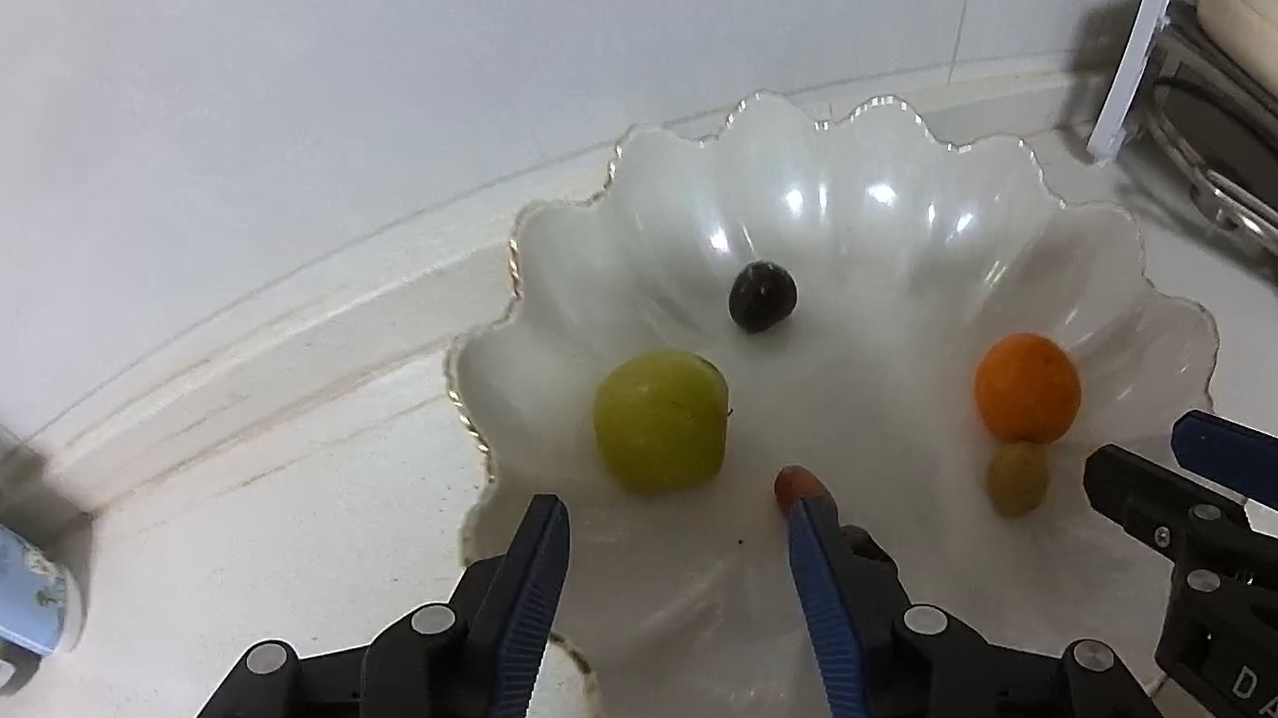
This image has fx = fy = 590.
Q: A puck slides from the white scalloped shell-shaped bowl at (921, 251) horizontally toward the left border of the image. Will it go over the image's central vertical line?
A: yes
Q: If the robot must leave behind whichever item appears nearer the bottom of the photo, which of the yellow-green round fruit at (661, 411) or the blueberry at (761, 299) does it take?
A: the blueberry
